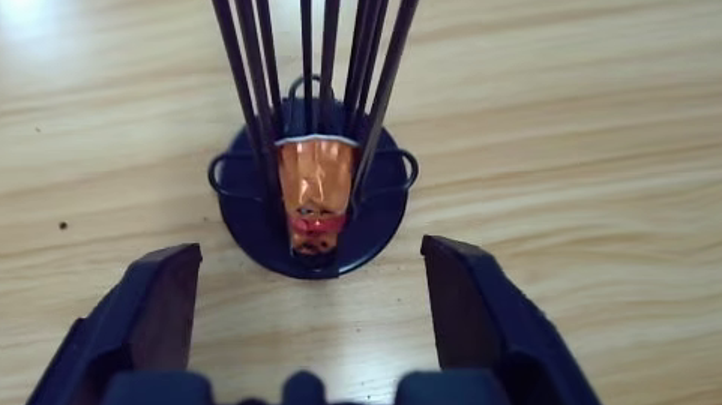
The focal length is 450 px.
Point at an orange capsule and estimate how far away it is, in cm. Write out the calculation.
Pixel: (312, 188)
Edges: (283, 196), (350, 192)
Span in pixels = √((350 - 283)² + (196 - 192)²) = 67 px
Actual span ≈ 2.5 cm
Distance = focal length × actual span / span in pixels = 450 × 2.5 / 67 = 16.8 cm
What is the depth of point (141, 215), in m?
0.263
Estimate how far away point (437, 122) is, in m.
0.272
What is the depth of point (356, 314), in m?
0.252
